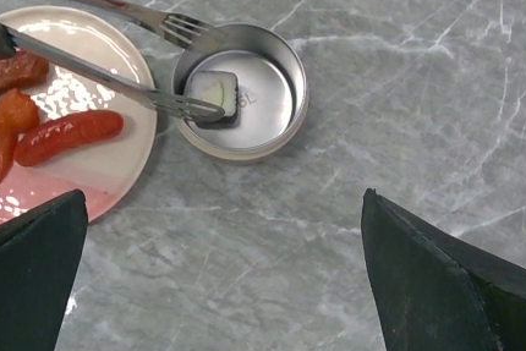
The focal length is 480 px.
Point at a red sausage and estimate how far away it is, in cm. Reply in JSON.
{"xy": [80, 129], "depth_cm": 39.9}
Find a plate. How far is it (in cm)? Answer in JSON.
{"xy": [104, 170], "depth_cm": 41.6}
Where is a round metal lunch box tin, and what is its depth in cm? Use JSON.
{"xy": [266, 64], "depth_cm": 44.7}
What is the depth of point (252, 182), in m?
0.43
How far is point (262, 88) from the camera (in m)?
0.44
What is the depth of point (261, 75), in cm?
44.6
